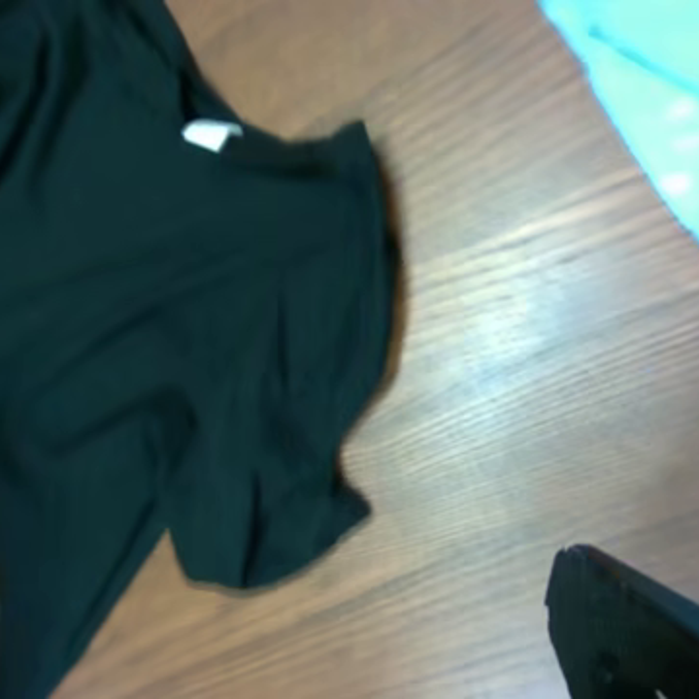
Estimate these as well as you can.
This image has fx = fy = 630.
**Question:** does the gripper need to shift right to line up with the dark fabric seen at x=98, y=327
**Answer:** no

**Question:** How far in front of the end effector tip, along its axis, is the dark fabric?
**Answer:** 37.2 cm

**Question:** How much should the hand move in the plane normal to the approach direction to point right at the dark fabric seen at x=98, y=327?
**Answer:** left by 13.6 cm and down by 11.5 cm

